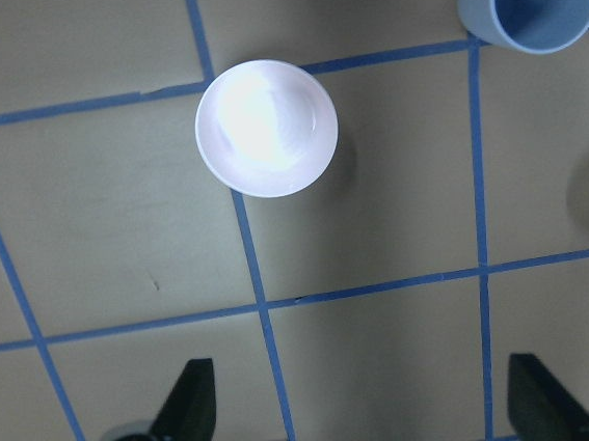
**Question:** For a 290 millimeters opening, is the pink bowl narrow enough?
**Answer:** Yes.

